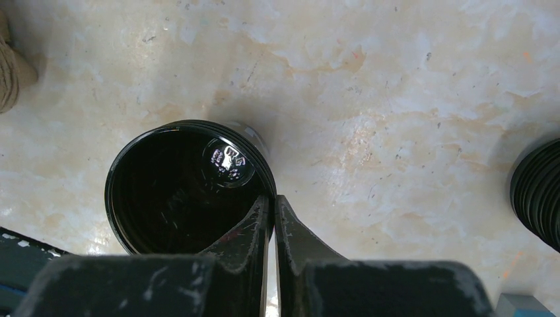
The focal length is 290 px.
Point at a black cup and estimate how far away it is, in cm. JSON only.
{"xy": [189, 177], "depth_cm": 20.9}
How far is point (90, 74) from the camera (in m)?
0.241
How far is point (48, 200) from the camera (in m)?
0.276
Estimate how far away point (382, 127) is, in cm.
24.0
